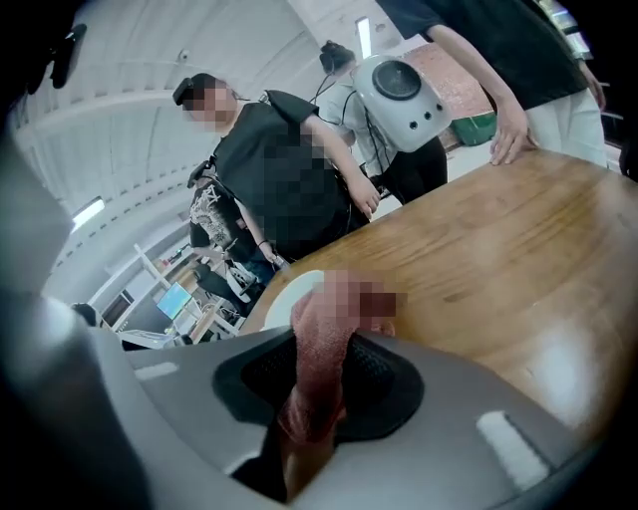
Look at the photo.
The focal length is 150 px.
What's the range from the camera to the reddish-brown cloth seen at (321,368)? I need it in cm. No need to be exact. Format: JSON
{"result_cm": 9}

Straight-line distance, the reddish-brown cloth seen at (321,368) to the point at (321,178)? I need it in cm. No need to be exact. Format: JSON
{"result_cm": 51}

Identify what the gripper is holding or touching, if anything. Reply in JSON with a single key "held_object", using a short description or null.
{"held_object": "reddish-pink cloth"}

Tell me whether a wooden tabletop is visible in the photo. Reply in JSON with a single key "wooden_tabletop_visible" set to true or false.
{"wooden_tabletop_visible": true}

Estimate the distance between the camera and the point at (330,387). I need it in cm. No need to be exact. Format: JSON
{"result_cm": 9}

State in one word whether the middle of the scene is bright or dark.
Bright

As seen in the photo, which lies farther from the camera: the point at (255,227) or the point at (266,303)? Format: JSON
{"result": "point at (255,227)"}

